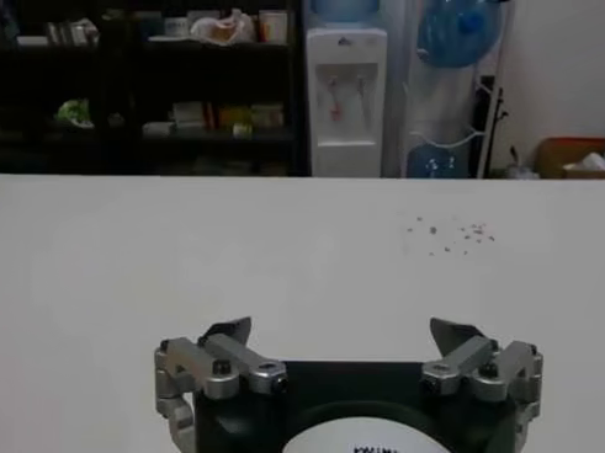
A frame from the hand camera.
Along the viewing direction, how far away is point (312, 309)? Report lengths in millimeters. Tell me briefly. Measured from the camera, point (312, 309) is 395 mm away.
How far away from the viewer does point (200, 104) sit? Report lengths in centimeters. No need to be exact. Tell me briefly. Along the camera's viewing axis, point (200, 104) is 191 cm out.
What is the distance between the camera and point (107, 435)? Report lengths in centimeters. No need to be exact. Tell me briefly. The camera sees point (107, 435) at a depth of 30 cm.
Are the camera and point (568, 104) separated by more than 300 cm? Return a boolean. False
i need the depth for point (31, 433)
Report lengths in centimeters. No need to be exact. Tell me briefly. The z-distance from the camera to point (31, 433) is 30 cm.
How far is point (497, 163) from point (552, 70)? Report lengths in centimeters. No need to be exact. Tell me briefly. The distance separating point (497, 163) and point (552, 70) is roughly 47 cm.
